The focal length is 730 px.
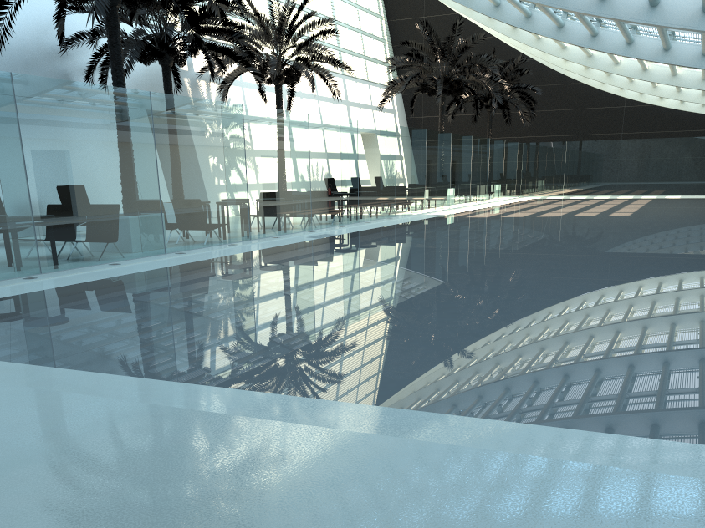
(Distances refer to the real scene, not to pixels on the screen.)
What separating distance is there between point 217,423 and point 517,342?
2939 mm

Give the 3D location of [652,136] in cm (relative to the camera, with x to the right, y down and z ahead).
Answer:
(1486, -612, 3843)

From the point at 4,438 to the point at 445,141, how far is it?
988 inches

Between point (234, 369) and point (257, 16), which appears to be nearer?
point (234, 369)

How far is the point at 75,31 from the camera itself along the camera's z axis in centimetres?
2106

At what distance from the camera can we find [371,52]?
40.5m

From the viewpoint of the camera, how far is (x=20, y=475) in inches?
126

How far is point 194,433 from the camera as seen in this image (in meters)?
3.76

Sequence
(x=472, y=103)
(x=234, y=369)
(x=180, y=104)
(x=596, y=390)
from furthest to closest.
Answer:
(x=472, y=103) > (x=180, y=104) > (x=234, y=369) > (x=596, y=390)

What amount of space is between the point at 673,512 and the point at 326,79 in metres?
25.7

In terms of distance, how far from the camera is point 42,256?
10.7 metres

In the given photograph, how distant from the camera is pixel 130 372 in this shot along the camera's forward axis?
5.22 metres

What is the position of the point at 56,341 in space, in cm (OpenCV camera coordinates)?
(-258, 66, 632)

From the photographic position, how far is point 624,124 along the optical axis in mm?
38923

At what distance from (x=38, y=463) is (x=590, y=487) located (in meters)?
2.55

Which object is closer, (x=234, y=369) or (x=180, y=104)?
(x=234, y=369)

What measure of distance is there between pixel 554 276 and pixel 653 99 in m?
31.3

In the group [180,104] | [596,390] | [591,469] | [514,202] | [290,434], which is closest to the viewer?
[591,469]

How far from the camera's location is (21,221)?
34.1ft

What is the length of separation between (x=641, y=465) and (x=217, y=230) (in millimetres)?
12207

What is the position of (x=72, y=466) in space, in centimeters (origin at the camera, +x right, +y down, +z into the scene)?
(-132, 94, 331)

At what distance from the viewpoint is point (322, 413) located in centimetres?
414
